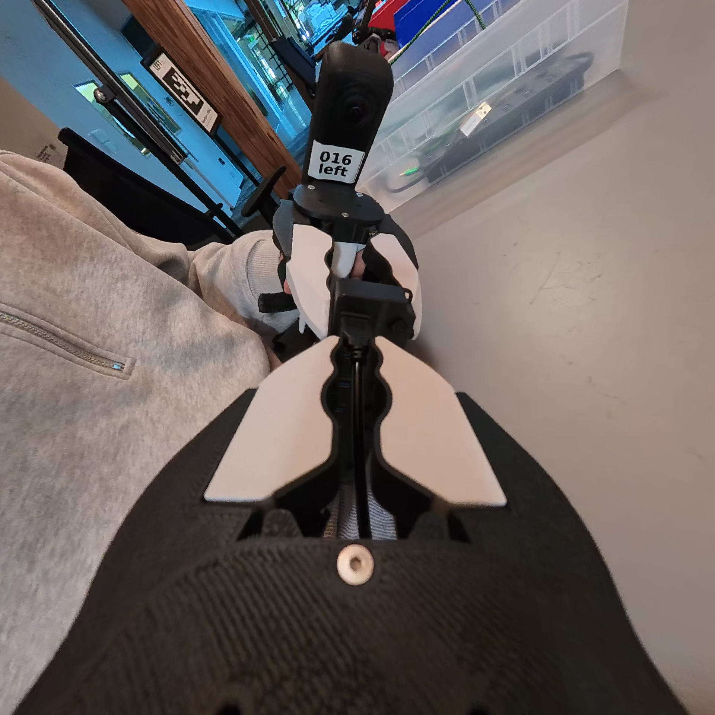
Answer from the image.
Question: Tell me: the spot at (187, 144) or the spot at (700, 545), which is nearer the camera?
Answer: the spot at (700, 545)

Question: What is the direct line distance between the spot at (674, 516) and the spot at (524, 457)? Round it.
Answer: 4 in

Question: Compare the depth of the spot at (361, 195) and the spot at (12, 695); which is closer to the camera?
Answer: the spot at (12, 695)

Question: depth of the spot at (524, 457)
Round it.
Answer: 3 in

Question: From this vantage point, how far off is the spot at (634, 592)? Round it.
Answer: 5 in

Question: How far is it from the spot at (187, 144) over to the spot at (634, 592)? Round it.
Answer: 245 in

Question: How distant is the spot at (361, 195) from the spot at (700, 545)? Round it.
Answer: 11 in

